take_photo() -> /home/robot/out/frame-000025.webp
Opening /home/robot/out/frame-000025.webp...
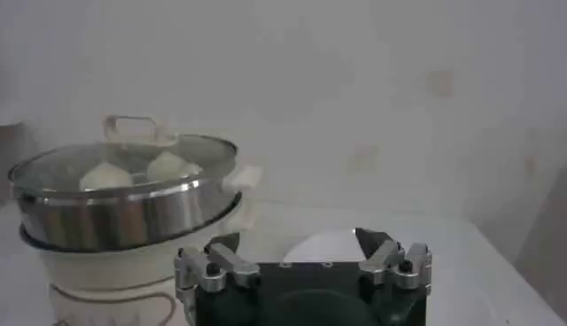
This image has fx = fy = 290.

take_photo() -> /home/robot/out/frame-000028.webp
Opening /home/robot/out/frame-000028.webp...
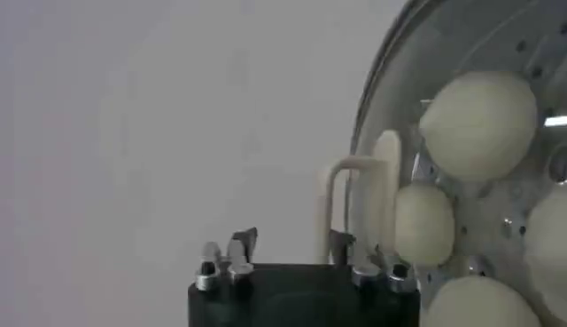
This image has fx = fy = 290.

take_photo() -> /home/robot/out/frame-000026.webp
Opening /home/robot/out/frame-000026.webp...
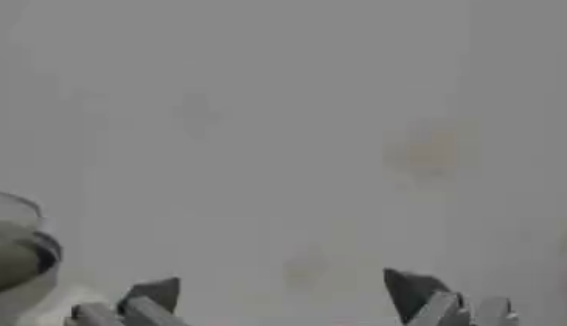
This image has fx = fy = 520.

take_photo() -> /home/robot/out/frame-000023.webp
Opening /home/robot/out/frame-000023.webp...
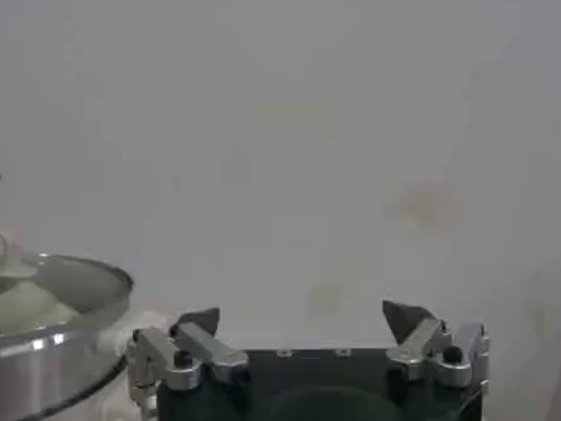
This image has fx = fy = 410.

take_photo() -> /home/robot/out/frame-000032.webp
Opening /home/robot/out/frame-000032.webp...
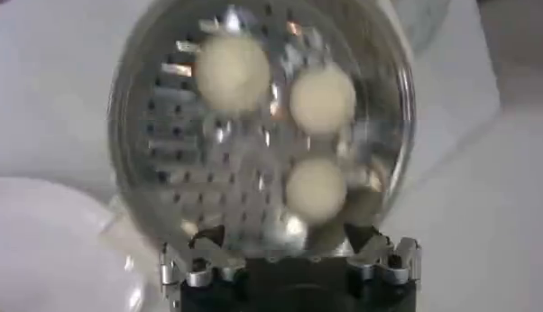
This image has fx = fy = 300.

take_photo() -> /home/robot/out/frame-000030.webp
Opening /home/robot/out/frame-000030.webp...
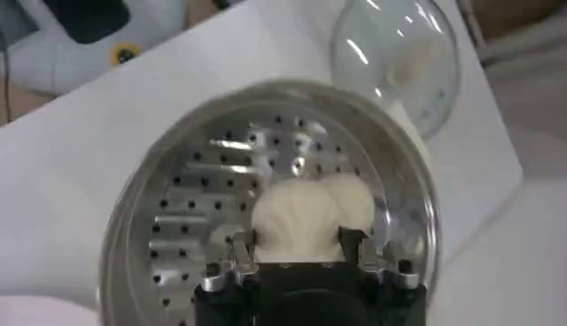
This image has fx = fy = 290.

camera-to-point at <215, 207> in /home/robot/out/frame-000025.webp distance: 39.6 centimeters
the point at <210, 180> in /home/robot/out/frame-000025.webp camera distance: 38.1 centimeters
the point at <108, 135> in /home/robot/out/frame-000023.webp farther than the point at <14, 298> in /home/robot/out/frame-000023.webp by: 26.1 centimeters
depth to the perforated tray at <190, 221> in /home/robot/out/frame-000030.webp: 27.4 centimeters
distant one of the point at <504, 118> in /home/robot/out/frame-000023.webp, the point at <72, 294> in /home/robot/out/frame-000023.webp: The point at <504, 118> in /home/robot/out/frame-000023.webp
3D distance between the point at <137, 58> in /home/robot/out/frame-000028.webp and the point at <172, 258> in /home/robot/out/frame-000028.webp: 35.9 centimeters
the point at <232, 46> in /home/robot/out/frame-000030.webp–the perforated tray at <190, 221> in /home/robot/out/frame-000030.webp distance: 29.1 centimeters
